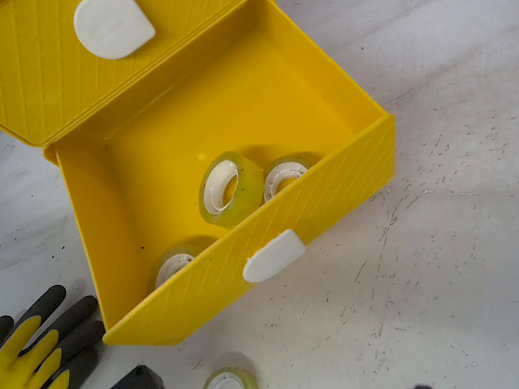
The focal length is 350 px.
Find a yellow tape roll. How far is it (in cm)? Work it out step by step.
Location: (224, 208)
Edge pixels: (220, 225), (243, 157)
Apparent span = sqrt((243 - 220)^2 + (225 - 157)^2) = 72 px
Real span: about 4.4 cm
Depth = focal length * real span / apparent span = 350 * 4.4 / 72 = 21.4 cm
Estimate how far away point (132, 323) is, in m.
0.18
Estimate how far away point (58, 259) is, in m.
0.41
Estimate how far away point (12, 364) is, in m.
0.33
